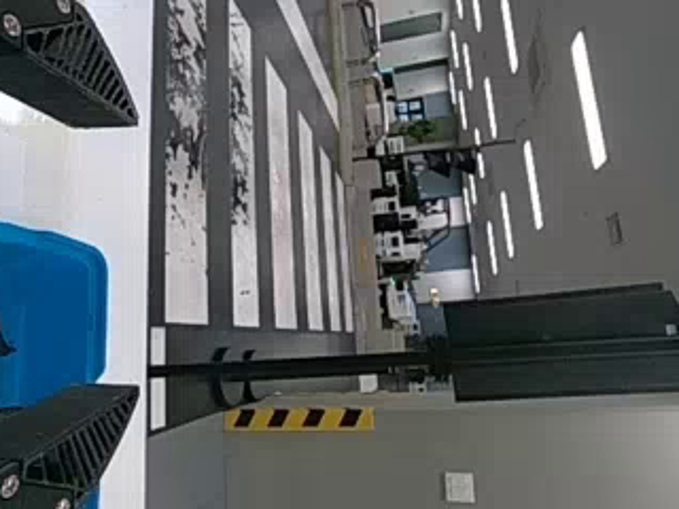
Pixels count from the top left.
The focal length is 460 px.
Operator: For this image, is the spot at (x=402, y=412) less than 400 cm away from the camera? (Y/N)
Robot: Y
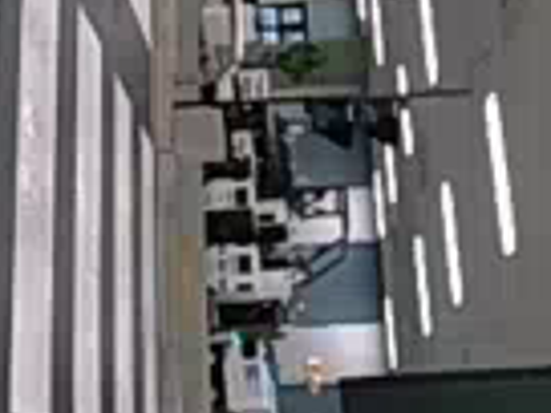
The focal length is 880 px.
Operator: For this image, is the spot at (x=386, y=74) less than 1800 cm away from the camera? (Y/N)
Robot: Y
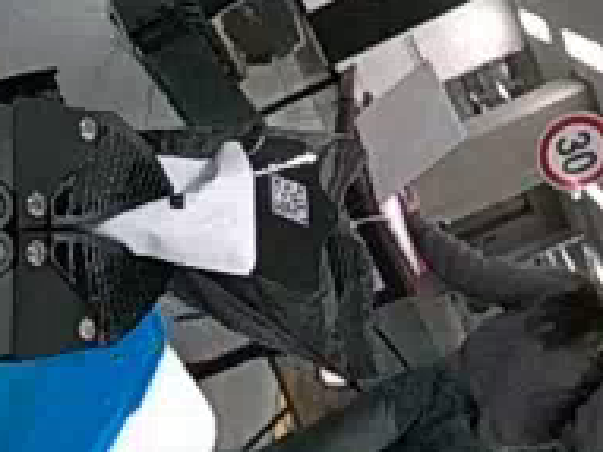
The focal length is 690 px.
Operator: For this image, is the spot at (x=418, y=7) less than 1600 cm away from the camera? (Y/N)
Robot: Y
